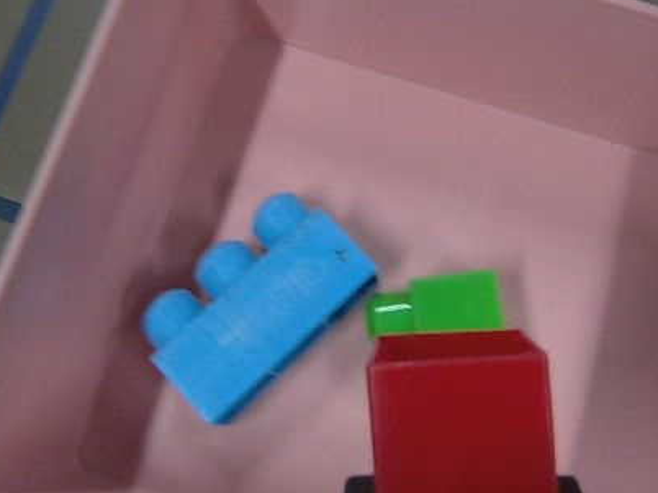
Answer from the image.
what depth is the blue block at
31.4 cm
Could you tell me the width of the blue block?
5.9 cm
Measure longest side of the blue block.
9.4 cm
